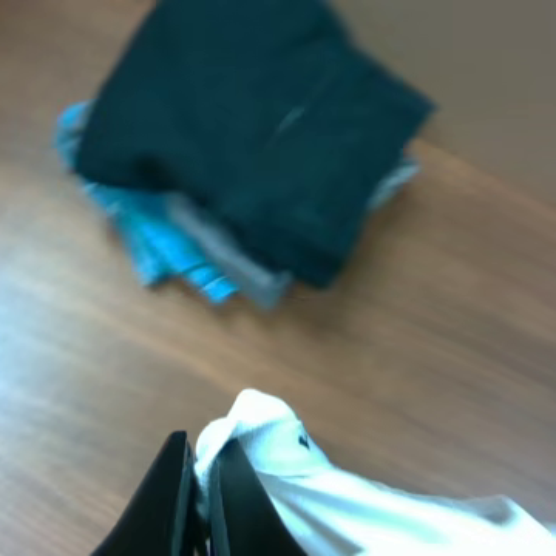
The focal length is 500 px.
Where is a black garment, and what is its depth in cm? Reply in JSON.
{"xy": [252, 116], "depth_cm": 41.2}
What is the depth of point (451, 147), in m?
0.59
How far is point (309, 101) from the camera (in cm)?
43.2
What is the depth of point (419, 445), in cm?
47.2
